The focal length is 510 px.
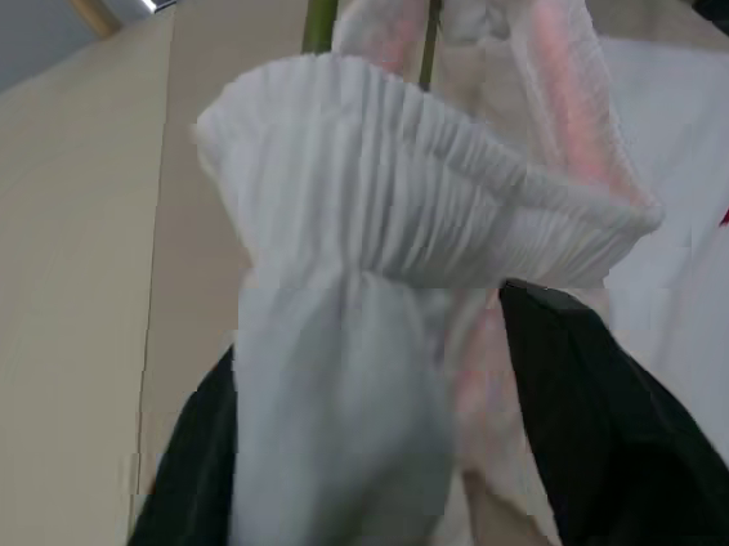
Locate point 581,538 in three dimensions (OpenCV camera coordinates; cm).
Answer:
(3.0, 3.7, 7.1)

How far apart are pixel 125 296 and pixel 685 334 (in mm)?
312

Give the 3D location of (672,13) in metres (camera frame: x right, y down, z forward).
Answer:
(0.176, -0.148, 0.285)

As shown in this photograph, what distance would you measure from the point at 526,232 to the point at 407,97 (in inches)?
1.73

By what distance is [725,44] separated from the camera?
10.17 inches

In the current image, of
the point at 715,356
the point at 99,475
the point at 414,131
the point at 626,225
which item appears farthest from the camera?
the point at 99,475

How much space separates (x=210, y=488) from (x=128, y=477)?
0.738ft

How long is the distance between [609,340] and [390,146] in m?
0.043

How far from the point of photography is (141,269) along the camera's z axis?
0.341m

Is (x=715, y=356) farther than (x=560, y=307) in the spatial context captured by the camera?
Yes

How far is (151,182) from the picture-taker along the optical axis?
1.304 ft

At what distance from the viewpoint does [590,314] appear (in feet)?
0.259

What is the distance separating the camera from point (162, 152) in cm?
41.6

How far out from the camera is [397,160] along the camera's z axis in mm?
71

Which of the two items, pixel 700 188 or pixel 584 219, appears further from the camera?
pixel 700 188

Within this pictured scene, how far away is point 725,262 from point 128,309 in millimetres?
321

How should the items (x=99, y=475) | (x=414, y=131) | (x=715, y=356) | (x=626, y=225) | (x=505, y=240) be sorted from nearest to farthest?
1. (x=414, y=131)
2. (x=505, y=240)
3. (x=626, y=225)
4. (x=715, y=356)
5. (x=99, y=475)

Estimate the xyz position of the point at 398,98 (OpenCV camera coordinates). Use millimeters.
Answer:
(5, -24, 70)

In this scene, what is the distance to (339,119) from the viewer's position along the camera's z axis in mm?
67

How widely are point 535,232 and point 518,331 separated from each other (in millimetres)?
27

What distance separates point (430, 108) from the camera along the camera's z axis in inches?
2.90

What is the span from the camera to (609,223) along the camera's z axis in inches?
4.56

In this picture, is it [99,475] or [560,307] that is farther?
[99,475]
